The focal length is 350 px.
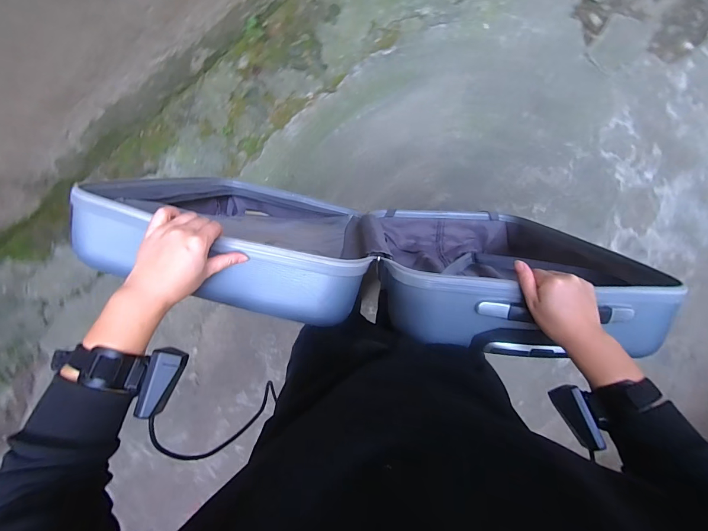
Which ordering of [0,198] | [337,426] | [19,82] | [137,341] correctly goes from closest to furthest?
[337,426] < [137,341] < [19,82] < [0,198]

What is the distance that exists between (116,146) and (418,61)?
114.4cm

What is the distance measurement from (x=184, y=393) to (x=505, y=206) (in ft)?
4.99

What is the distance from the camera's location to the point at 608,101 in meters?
1.37

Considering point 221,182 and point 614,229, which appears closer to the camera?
point 221,182

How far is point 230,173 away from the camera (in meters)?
1.35

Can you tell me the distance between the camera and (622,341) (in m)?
0.54

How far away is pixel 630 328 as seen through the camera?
0.53 m

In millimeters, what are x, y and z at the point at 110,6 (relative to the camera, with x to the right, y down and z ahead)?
(-552, -586, 796)

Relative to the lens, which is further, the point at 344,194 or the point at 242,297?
the point at 344,194

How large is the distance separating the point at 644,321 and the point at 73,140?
4.882 ft

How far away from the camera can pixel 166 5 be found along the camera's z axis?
2.916ft

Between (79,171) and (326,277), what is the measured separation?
1195 millimetres

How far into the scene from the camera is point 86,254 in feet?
1.62

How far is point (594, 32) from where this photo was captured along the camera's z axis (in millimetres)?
1313

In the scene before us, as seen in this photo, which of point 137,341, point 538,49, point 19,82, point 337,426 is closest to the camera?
point 337,426

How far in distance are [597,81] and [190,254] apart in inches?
64.45

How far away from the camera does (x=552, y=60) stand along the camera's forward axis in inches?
52.97

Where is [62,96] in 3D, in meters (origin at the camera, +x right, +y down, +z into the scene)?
(-0.764, -0.441, 0.920)

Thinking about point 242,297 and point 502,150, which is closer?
point 242,297

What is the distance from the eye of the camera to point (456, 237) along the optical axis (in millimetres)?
1086

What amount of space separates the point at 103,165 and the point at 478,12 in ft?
4.88

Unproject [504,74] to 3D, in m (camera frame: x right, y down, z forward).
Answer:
(0.575, -0.730, 1.346)
